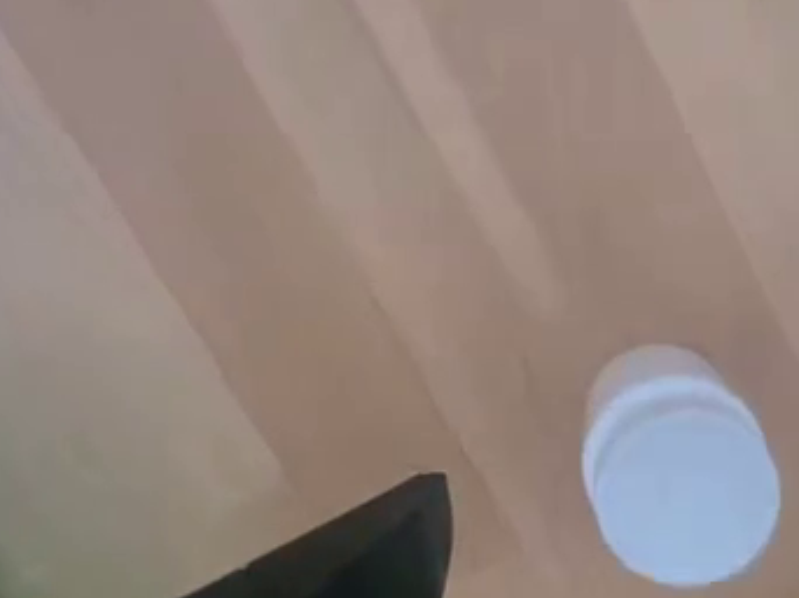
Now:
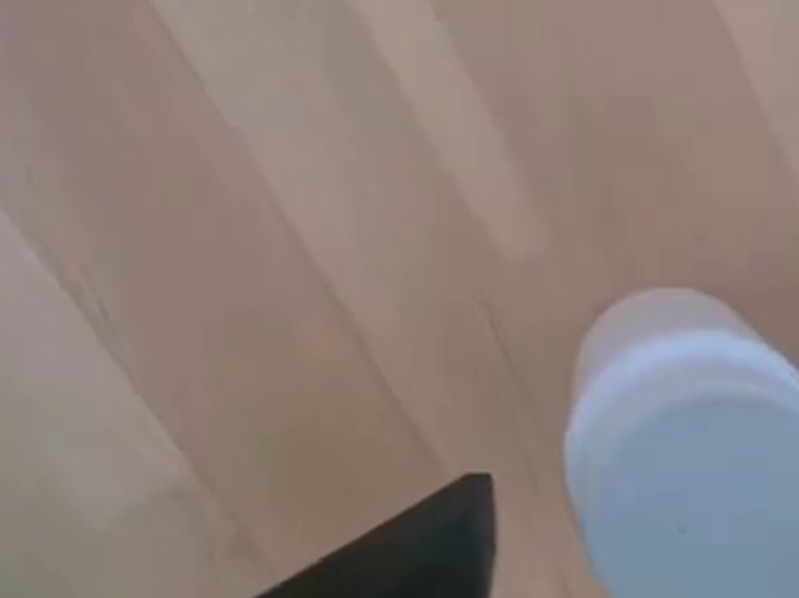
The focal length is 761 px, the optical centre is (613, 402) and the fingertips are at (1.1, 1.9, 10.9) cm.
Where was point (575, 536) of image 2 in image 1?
[592, 524]
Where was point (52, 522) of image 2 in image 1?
[177, 516]
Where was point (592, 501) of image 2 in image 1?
[603, 497]
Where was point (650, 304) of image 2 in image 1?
[646, 357]
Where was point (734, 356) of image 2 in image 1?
[699, 393]
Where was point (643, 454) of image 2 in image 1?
[638, 457]
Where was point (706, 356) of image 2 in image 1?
[680, 393]
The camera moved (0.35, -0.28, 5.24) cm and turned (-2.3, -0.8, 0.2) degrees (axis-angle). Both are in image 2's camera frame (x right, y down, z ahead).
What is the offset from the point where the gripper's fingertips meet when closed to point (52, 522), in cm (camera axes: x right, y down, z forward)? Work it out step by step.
Same point in image 1: (177, 516)
Lens distortion: small
With the camera's turn undone = (177, 516) rotated by (2.3, 0.8, -0.2) degrees = (194, 486)
Parallax in x = 194 − 52 = 142 px
Pixels from centre = 194 − 613 = -419 px
Depth = (focal length × move right − pixels from centre × move ahead) ÷ parallax = (761 × 0.35 − (-419) × 5.24) ÷ 142 = (266.35 − (-2195.56)) ÷ 142 = 2461.91 ÷ 142 = 17.3 cm
Right of the camera ≈ -12.9 cm
Down from the camera ≈ 2.8 cm
Offset = (right, down, depth) − fingertips = (-12.9, 2.8, 17.3) − (1.1, 1.9, 10.9) = (-14.0, 0.9, 6.4) cm
Between the fingers? no
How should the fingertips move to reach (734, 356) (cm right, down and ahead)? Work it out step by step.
Same point in image 1: (699, 393)
Lens distortion: small
With the camera's turn undone = (699, 393) rotated by (2.3, 0.8, -0.2) degrees = (710, 362)
Parallax in x = 710 − 734 = -24 px
Pixels from centre = 710 − 613 = 97 px
Depth = (focal length × move right − pixels from centre × move ahead) ÷ parallax = (761 × 0.35 − 97 × 5.24) ÷ (-24) = (266.35 − 508.28) ÷ (-24) = -241.93 ÷ (-24) = 10.1 cm
Right of the camera = (x − centre x) × depth ÷ focal length = (734 − 613) × 10.1 ÷ 761 = 1.6 cm
Down from the camera = (y − centre y) × depth ÷ focal length = (356 − 402) × 10.1 ÷ 761 = -0.6 cm
Offset = (right, down, depth) − fingertips = (1.6, -0.6, 10.1) − (1.1, 1.9, 10.9) = (0.5, -2.5, -0.8) cm
Between the fingers? no
